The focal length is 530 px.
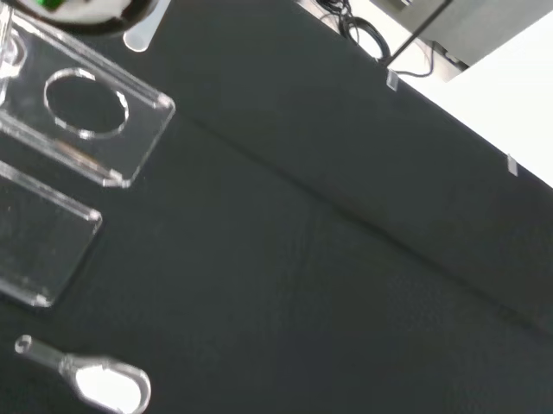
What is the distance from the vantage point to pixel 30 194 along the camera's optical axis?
0.454 metres

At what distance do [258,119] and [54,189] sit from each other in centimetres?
27.1

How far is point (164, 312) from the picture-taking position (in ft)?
1.541

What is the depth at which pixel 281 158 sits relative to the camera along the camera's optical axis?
64.4 centimetres

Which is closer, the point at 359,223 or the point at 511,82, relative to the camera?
the point at 359,223

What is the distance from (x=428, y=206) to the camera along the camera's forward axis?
2.502 feet

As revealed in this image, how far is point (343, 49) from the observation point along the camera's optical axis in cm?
83.7

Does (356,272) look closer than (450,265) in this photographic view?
Yes

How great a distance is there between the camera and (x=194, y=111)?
603 mm

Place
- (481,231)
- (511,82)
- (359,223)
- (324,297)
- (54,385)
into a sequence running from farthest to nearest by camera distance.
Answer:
(511,82)
(481,231)
(359,223)
(324,297)
(54,385)

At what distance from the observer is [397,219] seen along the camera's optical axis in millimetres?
711

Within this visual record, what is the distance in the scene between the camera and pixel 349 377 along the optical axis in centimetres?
54.6

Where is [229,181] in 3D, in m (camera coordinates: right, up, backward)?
(-0.055, 0.029, -0.582)

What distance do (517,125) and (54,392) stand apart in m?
1.227

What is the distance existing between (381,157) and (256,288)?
32.1 centimetres

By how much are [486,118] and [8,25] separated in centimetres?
130.5

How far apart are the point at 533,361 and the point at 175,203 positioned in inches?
21.02

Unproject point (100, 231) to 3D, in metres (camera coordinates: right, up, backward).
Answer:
(-0.159, -0.021, -0.473)

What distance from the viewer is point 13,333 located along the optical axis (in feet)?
1.307

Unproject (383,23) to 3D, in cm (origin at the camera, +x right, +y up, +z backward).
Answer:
(44.5, 79.1, -227.2)

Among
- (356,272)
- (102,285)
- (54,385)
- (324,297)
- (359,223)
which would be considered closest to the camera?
(54,385)

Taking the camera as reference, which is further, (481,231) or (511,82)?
(511,82)

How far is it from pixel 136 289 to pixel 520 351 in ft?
1.745
